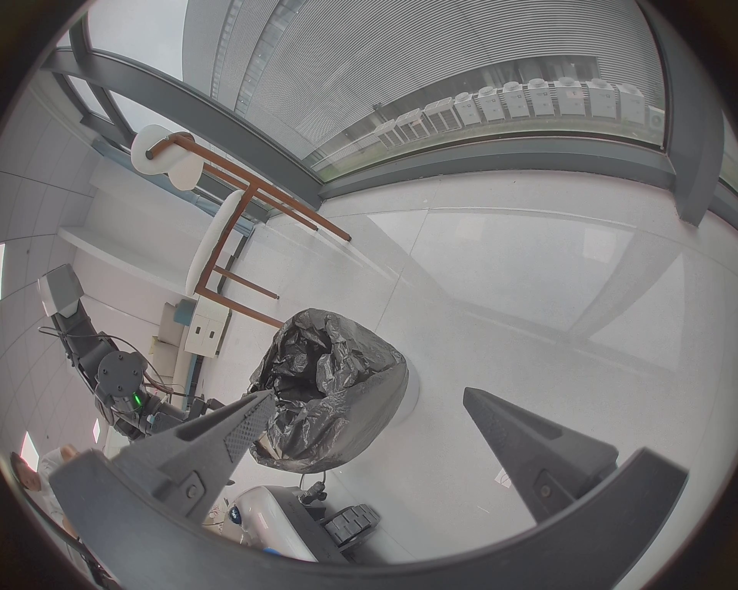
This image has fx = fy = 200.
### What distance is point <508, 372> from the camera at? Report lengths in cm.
28.5cm

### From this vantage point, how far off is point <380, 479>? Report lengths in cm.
35.1cm

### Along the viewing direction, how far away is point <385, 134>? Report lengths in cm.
59.0cm

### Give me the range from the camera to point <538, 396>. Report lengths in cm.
23.8cm

